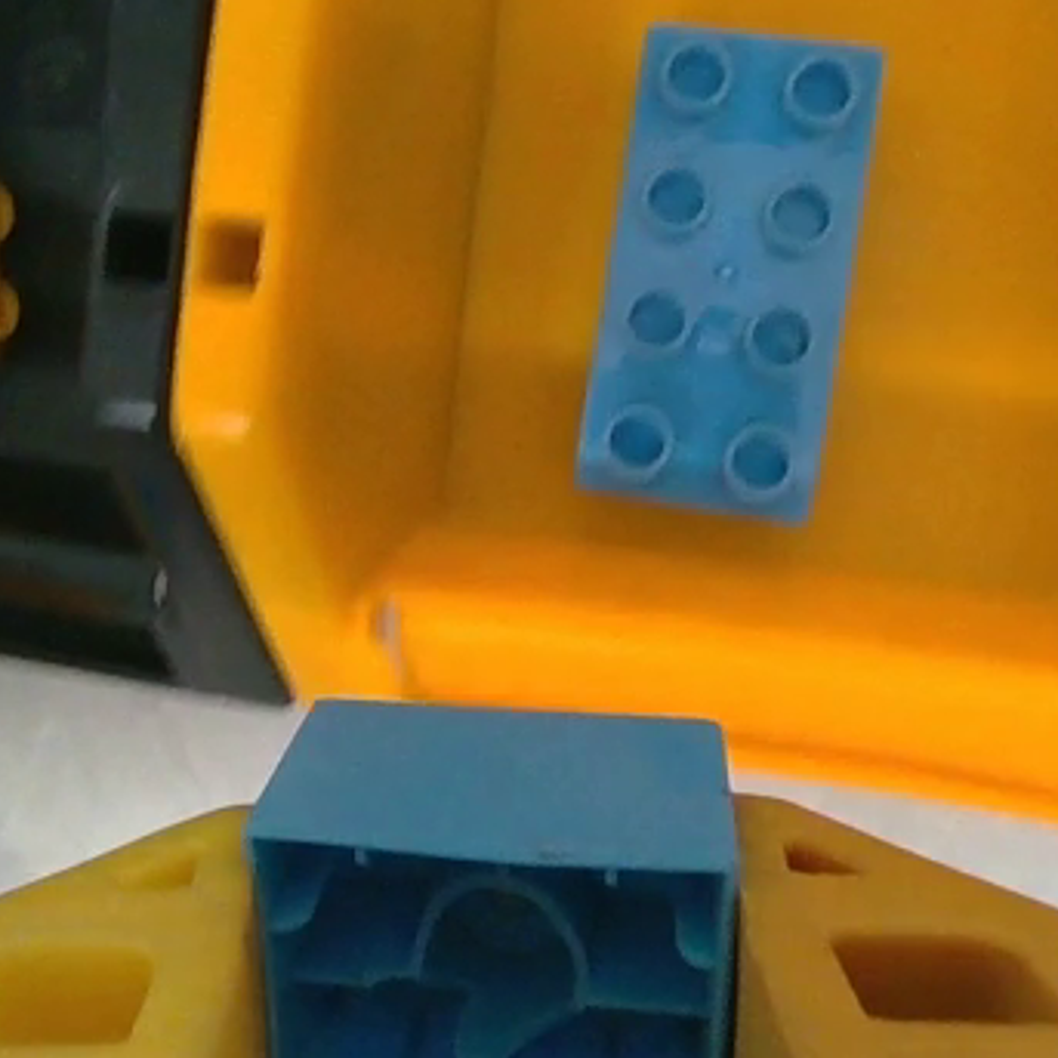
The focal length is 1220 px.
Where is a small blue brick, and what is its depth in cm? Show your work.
Pixel: (751, 124)
Endpoints: (690, 503), (768, 38)
Apparent span = √((768 − 690)² + (503 − 38)²) = 471 px
Physical span ≈ 6.3 cm
Distance from the camera = focal length × physical span / apparent span = 1220 × 6.3 / 471 = 16.3 cm
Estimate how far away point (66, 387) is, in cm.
20.1
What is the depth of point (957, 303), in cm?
17.4
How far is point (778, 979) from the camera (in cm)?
6.5
